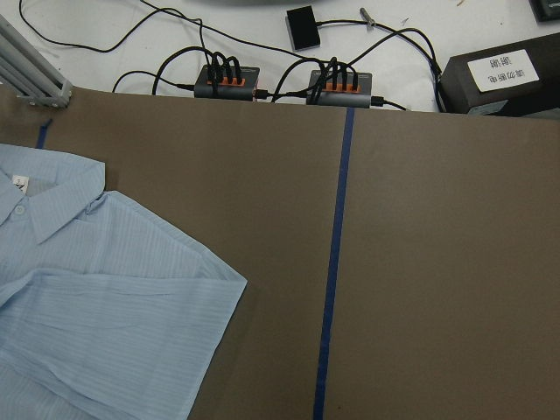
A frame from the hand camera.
Question: From where this photo was taken, how far away is the spot at x=431, y=69? A rough figure will do. Say it as you would aloud.
Answer: Sixty-three centimetres.

Question: Between the spot at x=184, y=164 and the spot at x=260, y=369, which is at greater depth?
Answer: The spot at x=184, y=164.

Question: Give the depth of the spot at x=381, y=161 relative to the camera. A rough figure will do. Say it as you would aloud.
Answer: Forty-eight centimetres.

